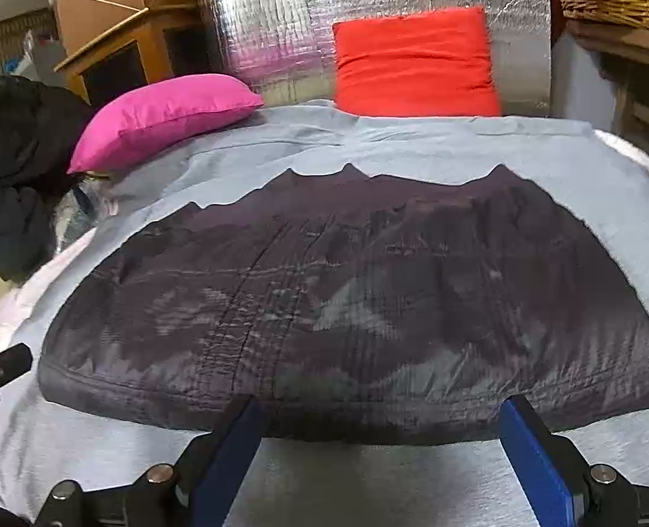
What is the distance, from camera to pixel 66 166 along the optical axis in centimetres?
60.3

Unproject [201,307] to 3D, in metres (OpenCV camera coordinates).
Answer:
(-0.094, 0.032, 0.271)

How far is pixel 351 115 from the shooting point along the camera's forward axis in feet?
2.38

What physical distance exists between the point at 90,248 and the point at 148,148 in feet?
0.72

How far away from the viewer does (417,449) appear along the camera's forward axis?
19.5cm

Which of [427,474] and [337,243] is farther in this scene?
[337,243]

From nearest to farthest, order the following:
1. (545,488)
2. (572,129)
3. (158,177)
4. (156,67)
1. (545,488)
2. (572,129)
3. (158,177)
4. (156,67)

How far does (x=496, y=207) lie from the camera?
0.29 meters

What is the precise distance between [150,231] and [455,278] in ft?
1.22

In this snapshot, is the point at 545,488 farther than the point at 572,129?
No

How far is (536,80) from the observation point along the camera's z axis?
0.81 m

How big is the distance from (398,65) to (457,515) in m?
0.89

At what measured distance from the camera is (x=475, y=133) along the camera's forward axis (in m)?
0.60

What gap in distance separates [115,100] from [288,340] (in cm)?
68.9

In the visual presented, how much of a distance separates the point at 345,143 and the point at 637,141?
0.85 m

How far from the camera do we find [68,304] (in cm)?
34.0

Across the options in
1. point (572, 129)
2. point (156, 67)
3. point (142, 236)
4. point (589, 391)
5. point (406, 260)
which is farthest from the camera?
point (156, 67)

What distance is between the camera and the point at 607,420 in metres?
0.17

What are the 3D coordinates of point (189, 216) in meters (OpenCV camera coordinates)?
(-0.184, -0.065, 0.481)

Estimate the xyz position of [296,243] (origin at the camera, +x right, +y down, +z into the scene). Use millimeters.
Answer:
(-22, -16, 296)

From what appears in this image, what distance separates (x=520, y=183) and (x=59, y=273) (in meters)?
0.73

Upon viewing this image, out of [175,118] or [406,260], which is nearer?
[406,260]

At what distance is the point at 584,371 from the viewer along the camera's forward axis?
0.16 metres
